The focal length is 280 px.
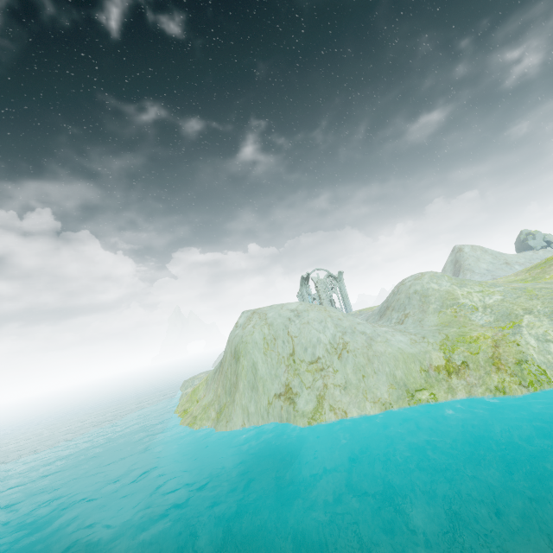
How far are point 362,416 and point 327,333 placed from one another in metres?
6.53

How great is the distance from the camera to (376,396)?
1752 cm

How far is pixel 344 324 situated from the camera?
22.2m

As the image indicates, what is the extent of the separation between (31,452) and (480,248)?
4391 inches

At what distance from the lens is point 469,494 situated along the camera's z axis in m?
12.1

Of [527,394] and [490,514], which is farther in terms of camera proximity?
[527,394]

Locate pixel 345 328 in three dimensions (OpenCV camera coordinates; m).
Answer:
(5.41, 4.12, 21.78)

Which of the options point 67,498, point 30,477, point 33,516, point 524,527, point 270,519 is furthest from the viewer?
point 30,477

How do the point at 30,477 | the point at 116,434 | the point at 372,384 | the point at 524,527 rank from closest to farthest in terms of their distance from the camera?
the point at 524,527 < the point at 372,384 < the point at 30,477 < the point at 116,434

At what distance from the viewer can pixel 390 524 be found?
11984mm

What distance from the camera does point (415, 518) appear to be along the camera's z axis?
11.9 m

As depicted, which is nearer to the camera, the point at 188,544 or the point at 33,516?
the point at 188,544

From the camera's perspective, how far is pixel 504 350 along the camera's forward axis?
54.0 ft

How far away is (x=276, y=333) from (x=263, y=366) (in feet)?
9.47

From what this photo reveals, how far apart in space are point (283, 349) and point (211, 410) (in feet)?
28.4

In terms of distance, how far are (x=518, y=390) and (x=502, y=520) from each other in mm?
6166

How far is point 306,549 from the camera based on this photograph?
12.3 m

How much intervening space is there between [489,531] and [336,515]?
6.07 meters

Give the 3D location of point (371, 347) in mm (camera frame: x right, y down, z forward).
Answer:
(6842, 5108, 19812)

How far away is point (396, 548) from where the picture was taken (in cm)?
1127

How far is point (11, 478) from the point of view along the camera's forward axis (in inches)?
1227

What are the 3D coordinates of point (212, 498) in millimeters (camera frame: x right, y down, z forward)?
(-3772, 13214, 16422)
